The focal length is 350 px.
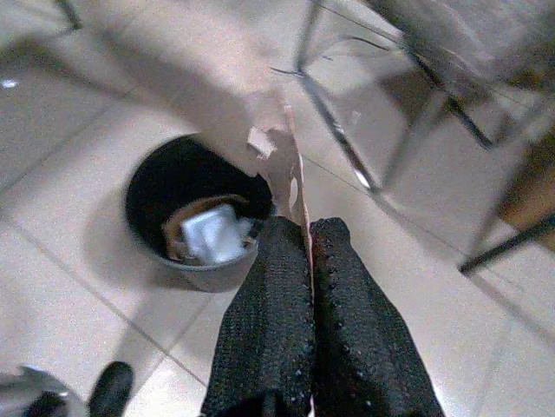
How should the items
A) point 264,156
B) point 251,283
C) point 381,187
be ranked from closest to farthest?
point 251,283 < point 264,156 < point 381,187

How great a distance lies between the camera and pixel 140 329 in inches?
28.05

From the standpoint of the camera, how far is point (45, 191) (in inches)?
33.22

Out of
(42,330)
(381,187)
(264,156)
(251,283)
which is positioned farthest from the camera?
(381,187)

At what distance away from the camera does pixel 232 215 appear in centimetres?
75.3

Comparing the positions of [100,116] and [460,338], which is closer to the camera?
[460,338]

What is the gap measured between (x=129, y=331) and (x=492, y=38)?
0.817 metres

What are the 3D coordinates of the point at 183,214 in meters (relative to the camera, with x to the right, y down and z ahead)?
(-0.206, 0.016, 0.745)

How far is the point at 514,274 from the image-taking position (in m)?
0.830

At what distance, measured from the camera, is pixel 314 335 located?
0.061m

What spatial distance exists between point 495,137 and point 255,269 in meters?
1.097

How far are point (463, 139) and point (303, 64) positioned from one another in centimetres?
49.6

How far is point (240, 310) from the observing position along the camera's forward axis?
6.4 cm

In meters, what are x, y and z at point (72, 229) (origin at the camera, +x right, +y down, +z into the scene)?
(-0.484, 0.053, 0.811)

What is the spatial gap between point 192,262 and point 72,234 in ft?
1.030

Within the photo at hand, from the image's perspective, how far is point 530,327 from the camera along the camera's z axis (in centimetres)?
78.2

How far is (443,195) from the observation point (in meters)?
0.901

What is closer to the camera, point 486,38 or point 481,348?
point 486,38

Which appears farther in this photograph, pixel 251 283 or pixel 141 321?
pixel 141 321

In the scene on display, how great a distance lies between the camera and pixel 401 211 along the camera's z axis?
883mm

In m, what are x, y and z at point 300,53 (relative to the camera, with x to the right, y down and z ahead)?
(0.055, -0.428, 0.980)
